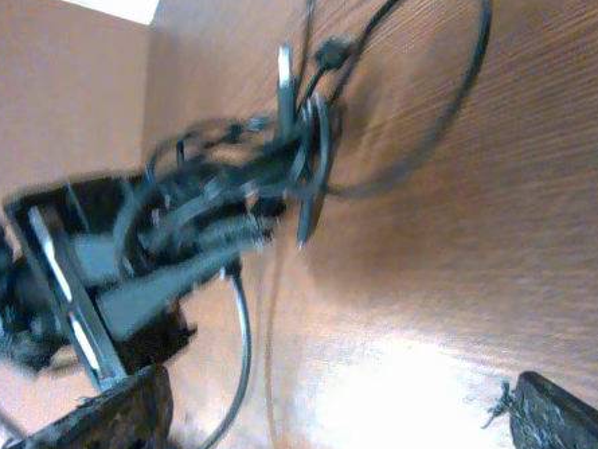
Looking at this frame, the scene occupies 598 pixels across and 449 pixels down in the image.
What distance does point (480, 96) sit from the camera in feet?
0.51

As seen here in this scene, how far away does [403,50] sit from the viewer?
196 millimetres

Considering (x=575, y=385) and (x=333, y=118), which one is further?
(x=333, y=118)

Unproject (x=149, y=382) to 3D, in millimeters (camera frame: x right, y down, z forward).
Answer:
(-29, 31, 87)

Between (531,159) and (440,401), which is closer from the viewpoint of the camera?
(531,159)

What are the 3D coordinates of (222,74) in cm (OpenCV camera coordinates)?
(-7.5, -15.1, 45.1)

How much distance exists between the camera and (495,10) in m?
0.15

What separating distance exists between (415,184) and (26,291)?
194mm

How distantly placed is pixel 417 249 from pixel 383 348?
0.05m

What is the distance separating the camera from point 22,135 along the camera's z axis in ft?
2.78

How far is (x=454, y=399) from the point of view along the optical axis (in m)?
0.15

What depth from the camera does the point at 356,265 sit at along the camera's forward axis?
0.22m

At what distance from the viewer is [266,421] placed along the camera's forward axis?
293 mm

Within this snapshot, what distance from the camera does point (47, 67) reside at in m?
0.89

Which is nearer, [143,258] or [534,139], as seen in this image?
[534,139]

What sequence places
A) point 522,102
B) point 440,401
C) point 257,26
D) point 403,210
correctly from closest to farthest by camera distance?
point 522,102
point 440,401
point 403,210
point 257,26

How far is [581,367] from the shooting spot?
11.4cm

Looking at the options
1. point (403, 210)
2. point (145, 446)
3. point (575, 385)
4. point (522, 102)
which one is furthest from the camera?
point (403, 210)

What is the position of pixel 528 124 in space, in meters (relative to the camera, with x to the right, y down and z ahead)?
(0.076, -0.033, 0.136)

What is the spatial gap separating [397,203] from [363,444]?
0.372ft

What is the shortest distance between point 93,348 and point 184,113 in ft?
1.42

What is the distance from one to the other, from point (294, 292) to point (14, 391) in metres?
0.75

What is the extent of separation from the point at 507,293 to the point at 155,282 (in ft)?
0.47
